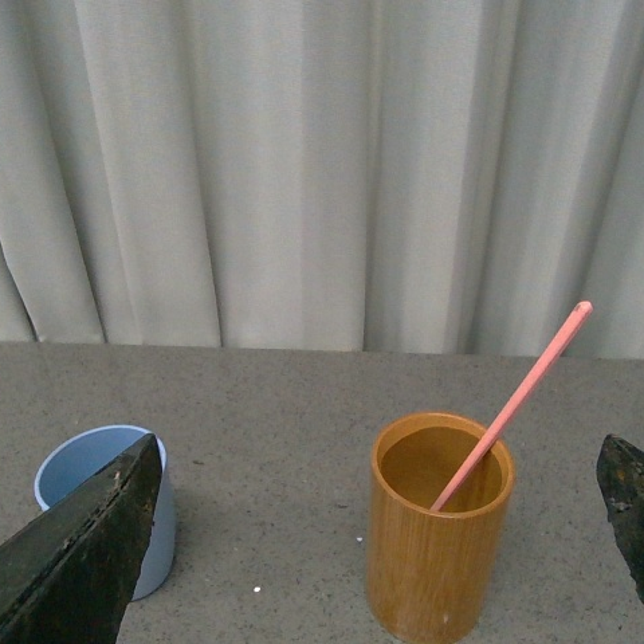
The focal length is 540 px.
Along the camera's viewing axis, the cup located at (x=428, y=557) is 30 centimetres out.
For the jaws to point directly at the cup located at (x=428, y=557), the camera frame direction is down.
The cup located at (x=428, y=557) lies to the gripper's right.
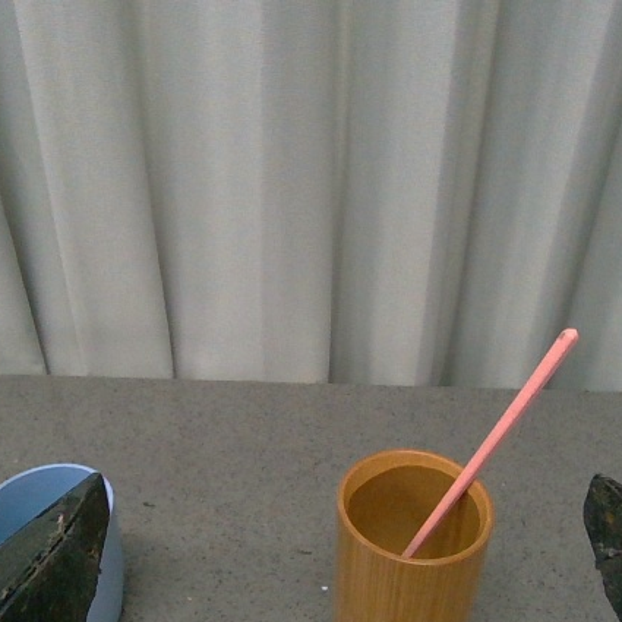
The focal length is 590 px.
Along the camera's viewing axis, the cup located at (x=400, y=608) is 30 centimetres out.
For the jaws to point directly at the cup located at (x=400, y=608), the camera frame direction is down.
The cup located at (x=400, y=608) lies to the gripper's right.
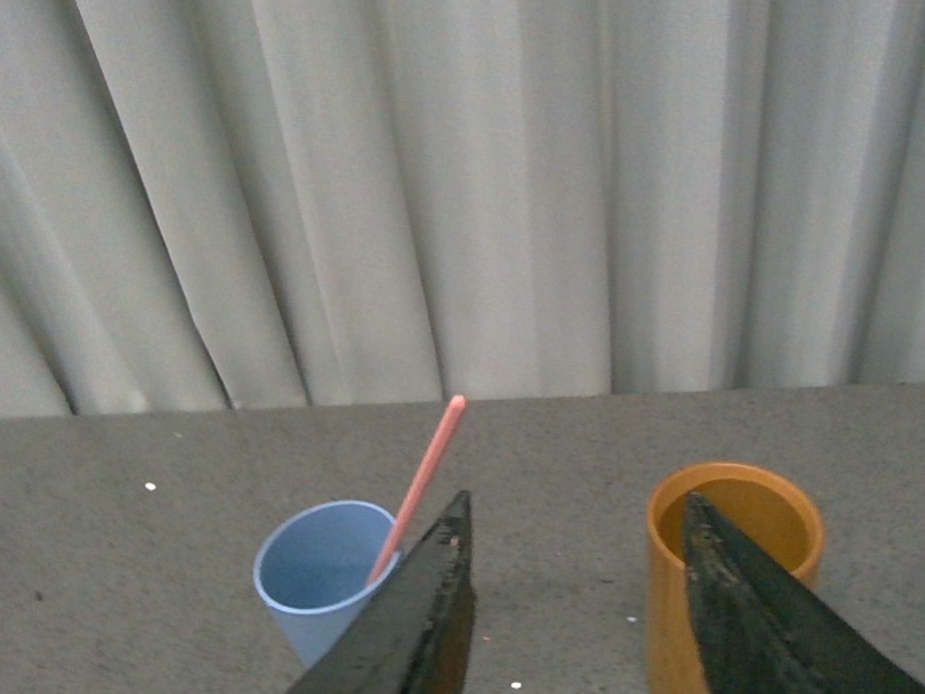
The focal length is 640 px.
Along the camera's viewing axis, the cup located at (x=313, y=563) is 38 centimetres out.
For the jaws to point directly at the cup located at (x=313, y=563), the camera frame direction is down.
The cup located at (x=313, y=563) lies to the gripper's left.
